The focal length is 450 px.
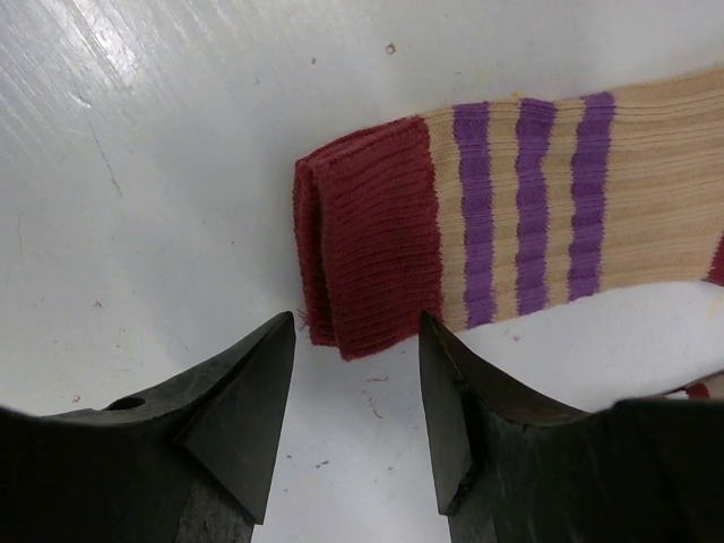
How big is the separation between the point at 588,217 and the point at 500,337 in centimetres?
6.0

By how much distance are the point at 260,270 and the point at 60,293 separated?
6.5 cm

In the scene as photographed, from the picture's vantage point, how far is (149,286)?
0.150 metres

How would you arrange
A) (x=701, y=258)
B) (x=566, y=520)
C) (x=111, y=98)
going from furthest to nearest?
(x=701, y=258) → (x=111, y=98) → (x=566, y=520)

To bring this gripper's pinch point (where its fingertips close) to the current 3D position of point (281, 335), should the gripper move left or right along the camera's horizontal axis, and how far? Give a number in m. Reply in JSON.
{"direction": "left", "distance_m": 0.021}

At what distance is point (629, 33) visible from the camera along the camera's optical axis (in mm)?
139

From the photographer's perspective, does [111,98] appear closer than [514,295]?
Yes

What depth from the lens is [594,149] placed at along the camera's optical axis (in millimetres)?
146

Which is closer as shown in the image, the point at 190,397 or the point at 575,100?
the point at 190,397

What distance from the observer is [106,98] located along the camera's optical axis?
4.82 inches

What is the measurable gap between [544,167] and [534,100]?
0.073 feet

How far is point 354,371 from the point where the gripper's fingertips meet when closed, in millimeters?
39

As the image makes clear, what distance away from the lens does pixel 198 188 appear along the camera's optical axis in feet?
0.452

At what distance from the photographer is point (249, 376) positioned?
9.6 cm

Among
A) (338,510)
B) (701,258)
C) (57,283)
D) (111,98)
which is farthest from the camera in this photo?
(338,510)

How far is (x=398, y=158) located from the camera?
0.131 m

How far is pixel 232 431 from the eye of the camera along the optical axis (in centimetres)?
8.5

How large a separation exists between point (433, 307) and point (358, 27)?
9.1 centimetres

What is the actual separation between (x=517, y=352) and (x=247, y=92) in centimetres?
14.6

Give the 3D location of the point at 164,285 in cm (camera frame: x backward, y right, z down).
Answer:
(-15.0, -7.0, 0.6)

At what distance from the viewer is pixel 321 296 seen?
147mm

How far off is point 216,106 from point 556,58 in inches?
4.14

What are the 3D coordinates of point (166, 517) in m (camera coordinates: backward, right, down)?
(-0.065, -0.030, 0.036)

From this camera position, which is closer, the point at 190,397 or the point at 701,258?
the point at 190,397

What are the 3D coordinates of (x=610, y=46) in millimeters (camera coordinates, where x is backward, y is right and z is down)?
(-140, 76, -71)

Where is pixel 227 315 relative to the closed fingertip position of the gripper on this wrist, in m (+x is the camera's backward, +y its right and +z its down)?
(-0.010, -0.046, -0.002)

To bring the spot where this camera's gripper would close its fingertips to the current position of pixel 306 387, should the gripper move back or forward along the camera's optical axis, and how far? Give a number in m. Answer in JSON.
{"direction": "forward", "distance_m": 0.031}
